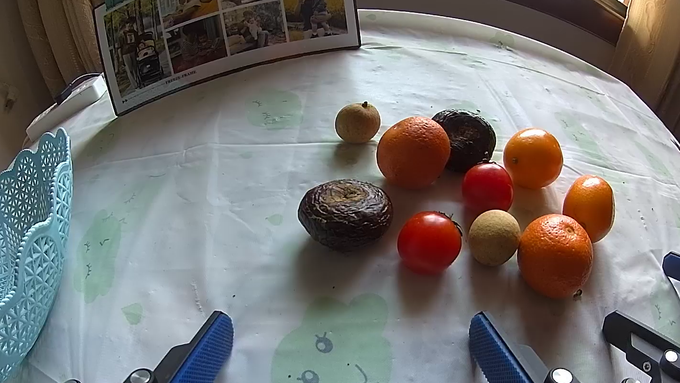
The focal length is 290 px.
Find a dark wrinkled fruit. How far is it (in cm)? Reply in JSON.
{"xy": [345, 214], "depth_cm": 11.9}
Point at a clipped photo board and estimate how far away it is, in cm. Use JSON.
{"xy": [220, 15], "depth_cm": 22.0}
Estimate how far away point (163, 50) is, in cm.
21.7
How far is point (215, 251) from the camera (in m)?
0.133
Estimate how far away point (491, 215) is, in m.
0.121
